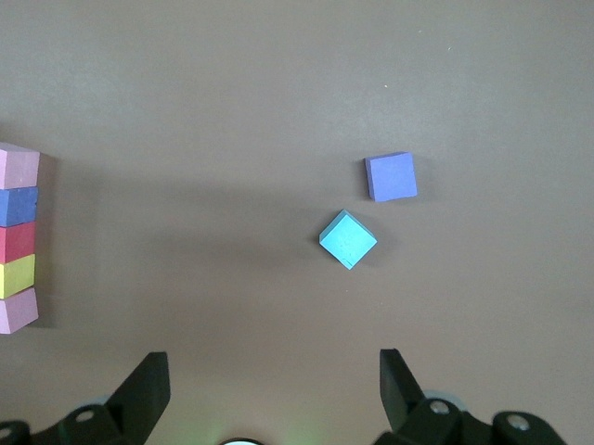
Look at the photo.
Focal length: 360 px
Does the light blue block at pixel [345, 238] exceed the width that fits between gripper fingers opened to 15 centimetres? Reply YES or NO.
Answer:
NO
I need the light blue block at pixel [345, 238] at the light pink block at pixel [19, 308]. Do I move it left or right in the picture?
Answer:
left
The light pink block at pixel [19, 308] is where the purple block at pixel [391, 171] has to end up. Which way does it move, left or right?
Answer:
left
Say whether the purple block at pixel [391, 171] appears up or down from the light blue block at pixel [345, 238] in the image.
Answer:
up
